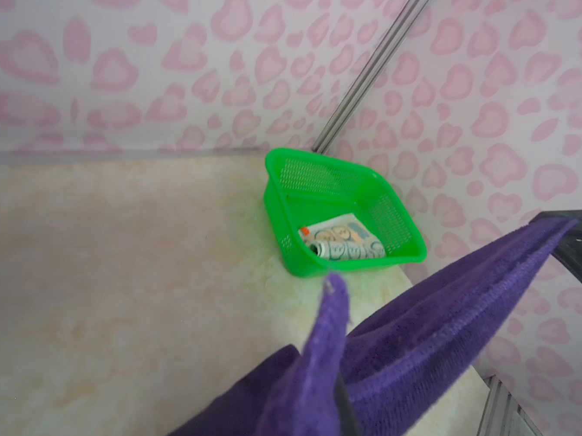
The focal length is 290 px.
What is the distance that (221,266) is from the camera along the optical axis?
0.48 meters

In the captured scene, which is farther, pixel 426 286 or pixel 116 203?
pixel 116 203

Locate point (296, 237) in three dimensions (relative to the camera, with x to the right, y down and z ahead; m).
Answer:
(0.010, 0.029, 0.462)

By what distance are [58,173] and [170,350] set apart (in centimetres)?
28.9

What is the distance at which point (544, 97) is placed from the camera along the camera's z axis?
528mm

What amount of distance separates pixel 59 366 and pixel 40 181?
240 mm

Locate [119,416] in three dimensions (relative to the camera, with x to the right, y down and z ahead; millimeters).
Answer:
(-176, 192, 319)

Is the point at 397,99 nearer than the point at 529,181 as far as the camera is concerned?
No

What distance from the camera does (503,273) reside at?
0.15 meters

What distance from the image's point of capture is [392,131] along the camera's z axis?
0.75 meters

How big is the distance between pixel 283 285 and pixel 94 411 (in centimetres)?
28.4

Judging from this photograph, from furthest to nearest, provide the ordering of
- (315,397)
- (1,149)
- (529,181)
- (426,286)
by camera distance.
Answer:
(529,181) > (1,149) > (426,286) > (315,397)

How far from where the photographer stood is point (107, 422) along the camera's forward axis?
0.31 metres

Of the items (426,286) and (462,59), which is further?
(462,59)

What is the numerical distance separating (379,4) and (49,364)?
30.08 inches

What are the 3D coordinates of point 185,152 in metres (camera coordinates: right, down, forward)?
(-0.212, -0.125, 0.615)

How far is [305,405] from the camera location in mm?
73

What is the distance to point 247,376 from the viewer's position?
1.296 feet

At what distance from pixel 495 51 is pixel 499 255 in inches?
24.07

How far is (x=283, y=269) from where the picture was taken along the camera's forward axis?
537 mm

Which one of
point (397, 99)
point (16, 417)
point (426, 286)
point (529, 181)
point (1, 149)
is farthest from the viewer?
point (397, 99)

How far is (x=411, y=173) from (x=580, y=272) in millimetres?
569

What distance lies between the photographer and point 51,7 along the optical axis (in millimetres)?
348
